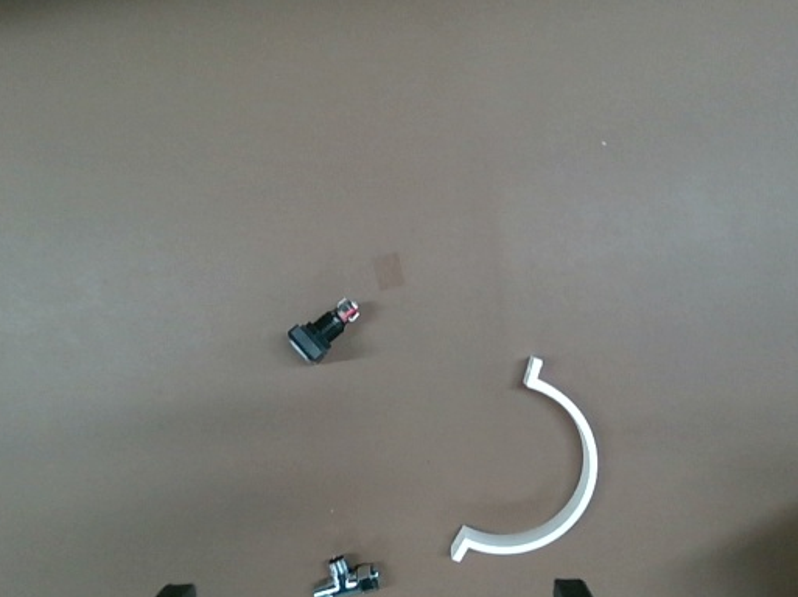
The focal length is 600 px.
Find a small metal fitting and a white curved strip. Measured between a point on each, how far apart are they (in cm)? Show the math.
Small metal fitting: at (358, 579), depth ≈ 53.8 cm
White curved strip: at (528, 540), depth ≈ 53.5 cm
Gap in the image plane ≈ 15.5 cm
Depth gap = 53.8 - 53.5 = 0.3 cm
Distance = sqrt(gap in the image plane^2 + depth gap^2) = sqrt(15.5^2 + 0.3^2) = 15.5 cm
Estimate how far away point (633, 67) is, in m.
0.503
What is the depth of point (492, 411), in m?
0.534
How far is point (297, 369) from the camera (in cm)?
53.5
